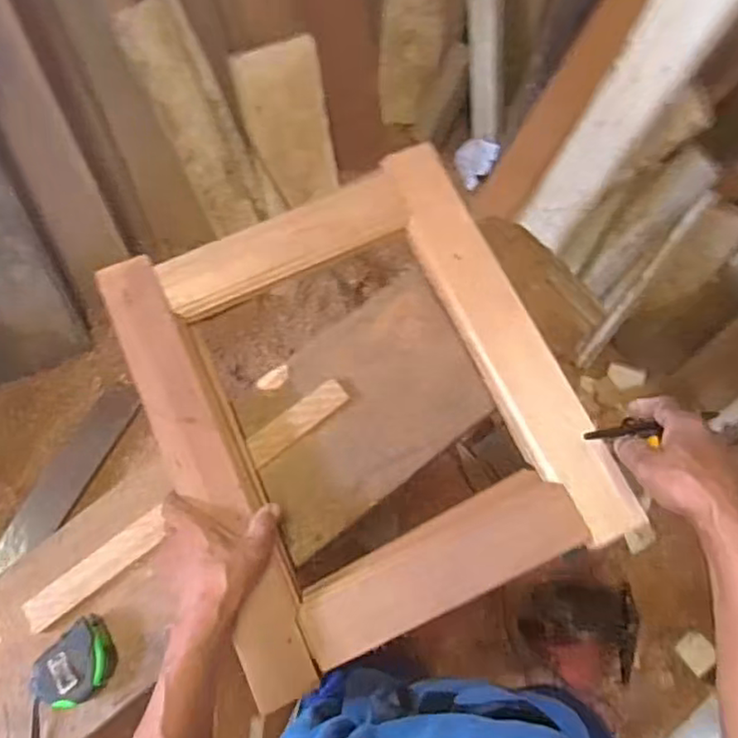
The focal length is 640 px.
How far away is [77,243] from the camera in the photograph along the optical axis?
3.811 ft

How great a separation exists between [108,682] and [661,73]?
105.2cm

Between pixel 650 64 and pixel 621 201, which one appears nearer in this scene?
pixel 650 64

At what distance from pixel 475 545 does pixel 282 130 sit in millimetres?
959

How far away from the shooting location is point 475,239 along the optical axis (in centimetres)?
73.3

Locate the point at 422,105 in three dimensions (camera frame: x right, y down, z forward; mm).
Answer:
(131, -639, 1645)

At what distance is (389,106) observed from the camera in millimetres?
1618

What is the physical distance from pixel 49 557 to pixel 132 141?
2.948 feet

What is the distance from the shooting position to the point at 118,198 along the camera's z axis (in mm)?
1355

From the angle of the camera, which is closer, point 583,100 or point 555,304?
point 555,304

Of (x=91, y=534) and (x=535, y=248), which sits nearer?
(x=91, y=534)

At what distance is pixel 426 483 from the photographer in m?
1.371

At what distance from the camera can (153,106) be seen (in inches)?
47.37

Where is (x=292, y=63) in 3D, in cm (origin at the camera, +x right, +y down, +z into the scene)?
(-14.3, -56.0, 124.3)

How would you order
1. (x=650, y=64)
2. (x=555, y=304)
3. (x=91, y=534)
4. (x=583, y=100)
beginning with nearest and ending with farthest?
(x=91, y=534) → (x=555, y=304) → (x=650, y=64) → (x=583, y=100)

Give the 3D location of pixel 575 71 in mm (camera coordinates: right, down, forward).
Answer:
(368, -526, 1207)

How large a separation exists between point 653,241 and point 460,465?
59.5 cm

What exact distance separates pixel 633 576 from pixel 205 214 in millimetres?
1197

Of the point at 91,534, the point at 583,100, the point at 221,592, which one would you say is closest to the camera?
the point at 221,592

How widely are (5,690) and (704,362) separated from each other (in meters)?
1.318

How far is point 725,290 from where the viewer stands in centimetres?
135.9

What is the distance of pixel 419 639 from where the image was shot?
51.15 inches

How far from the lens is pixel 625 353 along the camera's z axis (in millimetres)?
1488
